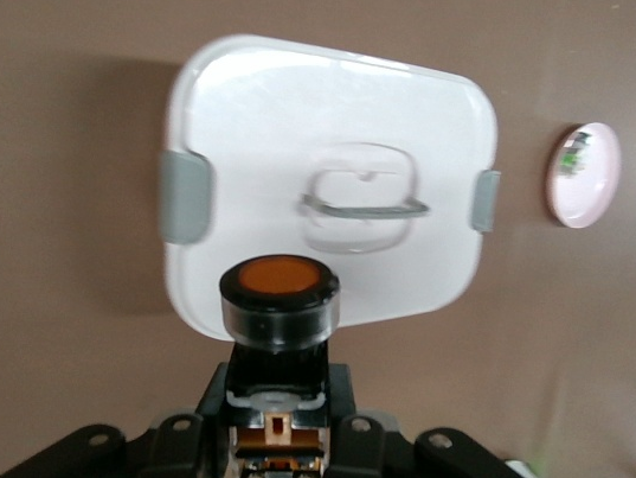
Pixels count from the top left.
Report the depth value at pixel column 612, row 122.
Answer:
32.7 in.
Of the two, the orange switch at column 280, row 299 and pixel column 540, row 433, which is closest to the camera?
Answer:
The orange switch at column 280, row 299.
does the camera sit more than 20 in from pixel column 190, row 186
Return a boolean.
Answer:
False
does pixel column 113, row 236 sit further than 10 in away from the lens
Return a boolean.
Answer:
True
